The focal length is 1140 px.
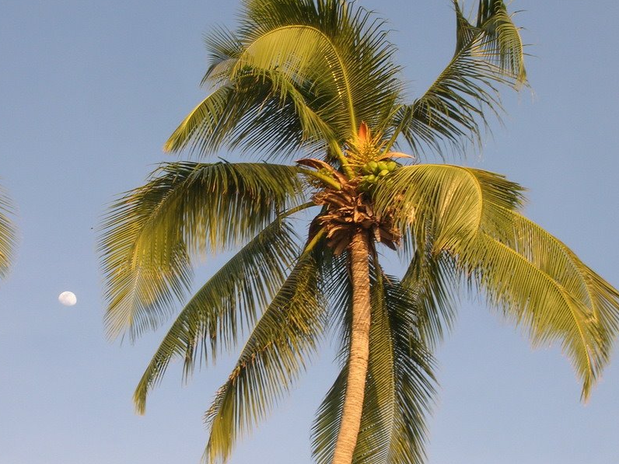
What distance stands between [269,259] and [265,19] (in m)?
3.05

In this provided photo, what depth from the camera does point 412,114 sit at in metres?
14.2

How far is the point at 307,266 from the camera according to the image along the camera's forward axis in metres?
14.3

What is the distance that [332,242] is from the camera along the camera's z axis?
13.8m

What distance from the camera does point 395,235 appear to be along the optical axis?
13529 millimetres

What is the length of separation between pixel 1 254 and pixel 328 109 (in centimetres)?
455

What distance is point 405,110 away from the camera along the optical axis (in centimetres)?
1451

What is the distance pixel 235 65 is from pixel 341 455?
4862 mm

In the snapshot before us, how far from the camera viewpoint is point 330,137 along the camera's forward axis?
14.0 metres

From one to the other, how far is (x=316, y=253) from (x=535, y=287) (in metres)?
3.11

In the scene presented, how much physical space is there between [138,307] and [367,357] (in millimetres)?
2825

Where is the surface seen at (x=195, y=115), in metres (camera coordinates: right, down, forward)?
(-1.36, -1.39, 13.63)

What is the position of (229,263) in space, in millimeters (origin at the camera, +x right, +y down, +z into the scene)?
(-1004, 398, 14227)

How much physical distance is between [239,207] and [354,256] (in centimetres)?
163

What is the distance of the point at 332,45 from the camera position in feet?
47.4

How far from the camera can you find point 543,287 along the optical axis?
12442 millimetres

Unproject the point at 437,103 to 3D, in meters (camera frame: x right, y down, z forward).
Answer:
(1.61, -1.61, 14.42)

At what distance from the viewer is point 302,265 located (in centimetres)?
1432
